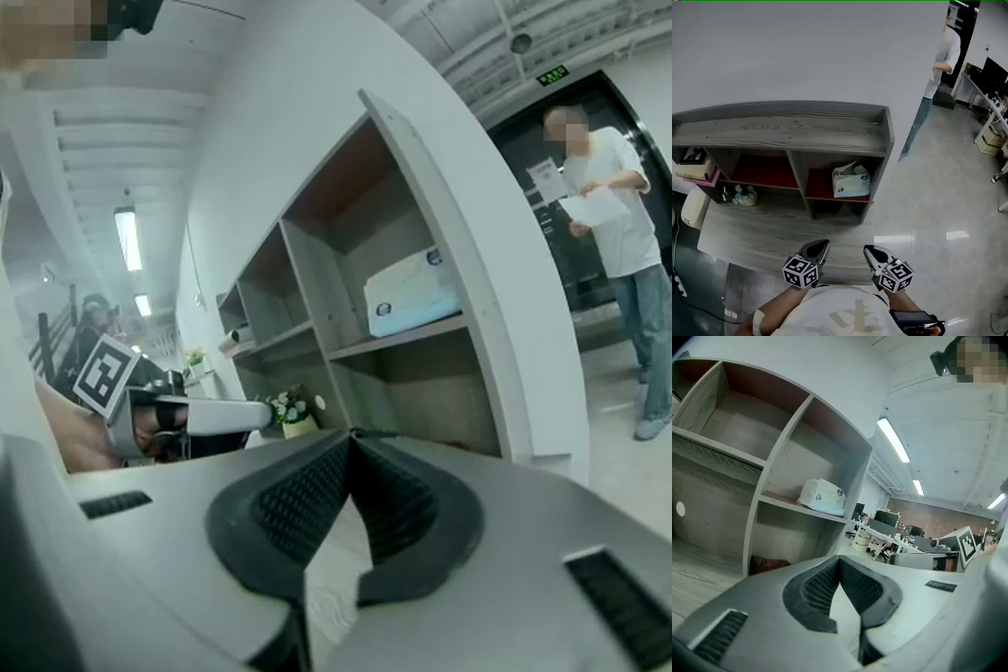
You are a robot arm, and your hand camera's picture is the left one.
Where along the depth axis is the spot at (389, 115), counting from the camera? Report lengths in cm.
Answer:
Maybe 22.4 centimeters.
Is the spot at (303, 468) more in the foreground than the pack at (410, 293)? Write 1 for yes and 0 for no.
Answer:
1
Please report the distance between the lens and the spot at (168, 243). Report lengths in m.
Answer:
Its depth is about 2.288 meters.
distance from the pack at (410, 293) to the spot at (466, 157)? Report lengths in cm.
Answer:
It comes to 22.9 centimeters.
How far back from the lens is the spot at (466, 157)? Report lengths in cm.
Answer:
24.9 centimeters.
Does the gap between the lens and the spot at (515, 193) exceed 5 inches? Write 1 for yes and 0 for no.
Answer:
1
